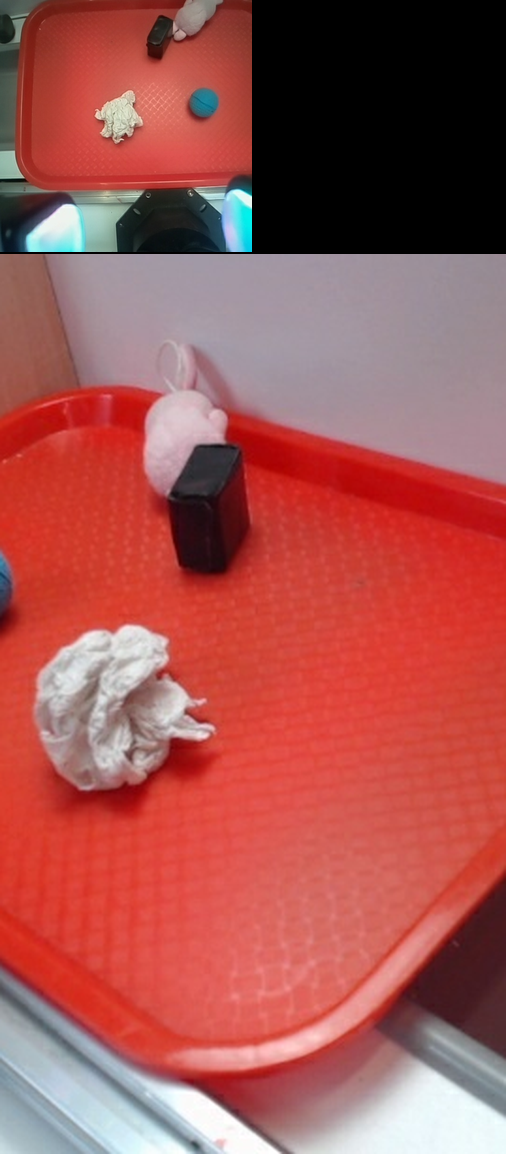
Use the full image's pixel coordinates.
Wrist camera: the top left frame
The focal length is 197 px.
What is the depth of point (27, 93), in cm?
27.5
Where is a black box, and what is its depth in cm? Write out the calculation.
Pixel: (159, 37)
Edges: (150, 56), (169, 17)
Size in pixels = sqrt((169 - 150)**2 + (56 - 17)**2) = 43 px
True size ~ 5.8 cm
Depth = focal length * true size / size in pixels = 197 * 5.8 / 43 = 26.6 cm
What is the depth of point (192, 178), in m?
0.27
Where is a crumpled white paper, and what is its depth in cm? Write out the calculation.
Pixel: (118, 115)
Edges: (110, 100), (129, 136)
Size in pixels = sqrt((129 - 110)**2 + (136 - 100)**2) = 41 px
True size ~ 5.3 cm
Depth = focal length * true size / size in pixels = 197 * 5.3 / 41 = 25.5 cm
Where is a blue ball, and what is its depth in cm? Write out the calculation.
Pixel: (204, 102)
Edges: (203, 87), (203, 117)
Size in pixels = 117 - 87 = 30 px
True size ~ 3.9 cm
Depth = focal length * true size / size in pixels = 197 * 3.9 / 30 = 25.6 cm
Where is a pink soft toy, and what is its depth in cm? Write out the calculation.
Pixel: (195, 16)
Edges: (183, 3), (204, 23)
Size in pixels = sqrt((204 - 183)**2 + (23 - 3)**2) = 29 px
True size ~ 4.0 cm
Depth = focal length * true size / size in pixels = 197 * 4.0 / 29 = 27.2 cm
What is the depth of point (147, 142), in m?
0.28
